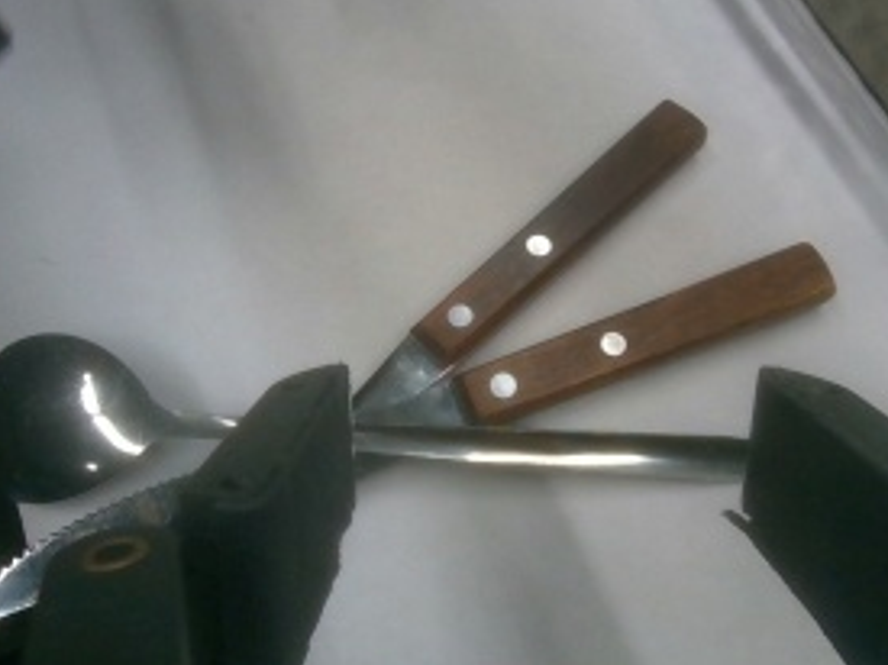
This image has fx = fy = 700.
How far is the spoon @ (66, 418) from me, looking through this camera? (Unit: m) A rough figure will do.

0.15 meters

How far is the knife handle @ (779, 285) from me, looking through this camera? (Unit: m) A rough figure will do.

0.17 meters

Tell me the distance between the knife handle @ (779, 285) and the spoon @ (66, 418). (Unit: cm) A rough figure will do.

17 centimeters

